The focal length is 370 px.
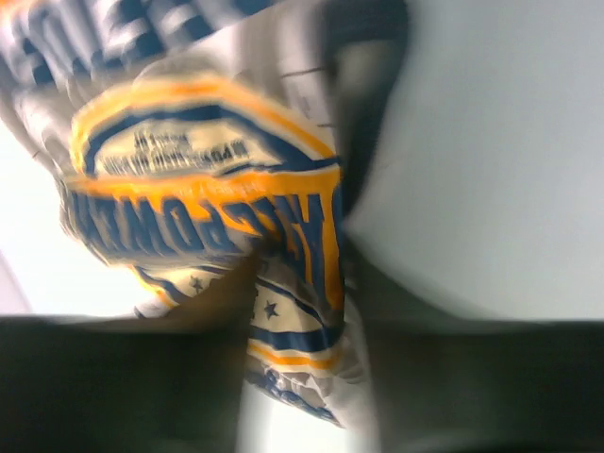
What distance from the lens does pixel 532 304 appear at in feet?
0.46

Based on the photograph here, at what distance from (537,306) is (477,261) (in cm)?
2.8

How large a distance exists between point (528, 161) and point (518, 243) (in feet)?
0.10

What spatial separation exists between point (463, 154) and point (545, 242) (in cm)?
4.4

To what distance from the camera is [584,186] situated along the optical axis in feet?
0.39

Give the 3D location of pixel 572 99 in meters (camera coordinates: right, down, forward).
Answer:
(0.079, -0.036, 0.112)

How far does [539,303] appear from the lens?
0.14 m

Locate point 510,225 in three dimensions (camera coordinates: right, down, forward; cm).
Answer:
(7.3, 0.2, 13.6)

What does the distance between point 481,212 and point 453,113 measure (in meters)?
0.04

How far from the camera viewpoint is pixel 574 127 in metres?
0.12

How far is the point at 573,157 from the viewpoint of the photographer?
118 millimetres

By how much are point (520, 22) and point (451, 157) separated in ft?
0.14

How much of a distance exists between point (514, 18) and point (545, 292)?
0.314ft

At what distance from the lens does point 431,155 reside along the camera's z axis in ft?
0.43

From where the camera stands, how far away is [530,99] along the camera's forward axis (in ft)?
0.38

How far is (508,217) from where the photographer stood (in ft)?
0.44

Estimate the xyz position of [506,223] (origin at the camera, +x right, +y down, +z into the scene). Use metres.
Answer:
(0.072, 0.001, 0.136)

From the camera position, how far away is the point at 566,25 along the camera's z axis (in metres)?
0.11
